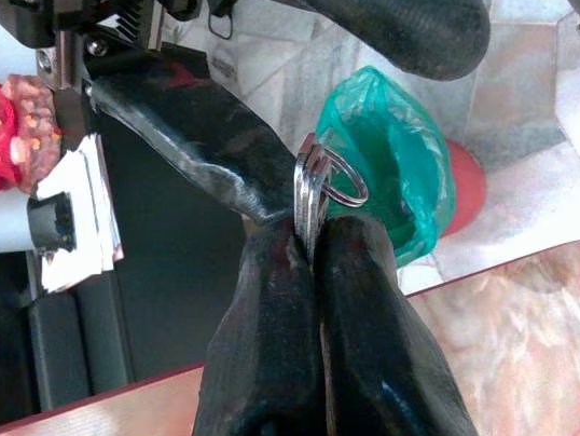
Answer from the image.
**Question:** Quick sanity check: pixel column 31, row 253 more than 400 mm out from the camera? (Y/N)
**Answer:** Y

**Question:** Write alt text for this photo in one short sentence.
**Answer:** Black gripper fingers hold a small metal object with a ring above a tiled floor and a lined bin.

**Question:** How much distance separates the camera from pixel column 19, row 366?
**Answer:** Close to 838 mm.

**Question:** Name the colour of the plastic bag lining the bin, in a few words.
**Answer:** Translucent teal green

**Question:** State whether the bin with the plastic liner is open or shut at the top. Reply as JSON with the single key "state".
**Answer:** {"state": "open"}

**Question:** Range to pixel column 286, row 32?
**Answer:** Approximately 1164 mm.

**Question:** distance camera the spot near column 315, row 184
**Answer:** The depth is 78 mm.

